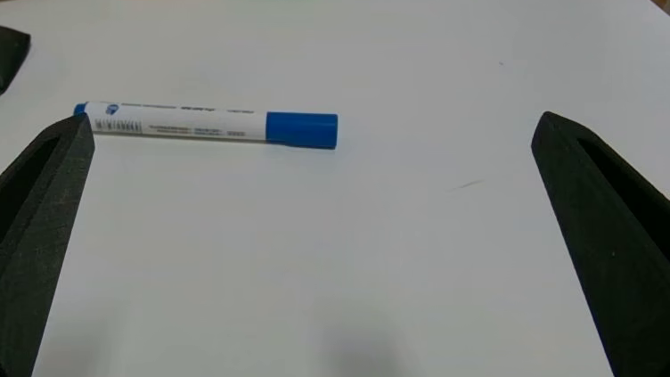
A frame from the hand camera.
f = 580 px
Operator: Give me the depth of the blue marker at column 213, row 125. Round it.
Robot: 13 in
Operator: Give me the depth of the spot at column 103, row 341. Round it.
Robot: 9 in
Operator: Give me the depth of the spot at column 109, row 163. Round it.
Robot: 12 in
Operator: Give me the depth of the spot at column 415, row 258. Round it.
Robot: 11 in
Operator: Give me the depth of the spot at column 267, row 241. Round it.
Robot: 11 in
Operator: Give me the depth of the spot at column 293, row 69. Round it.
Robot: 15 in
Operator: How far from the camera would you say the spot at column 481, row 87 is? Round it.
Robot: 15 in
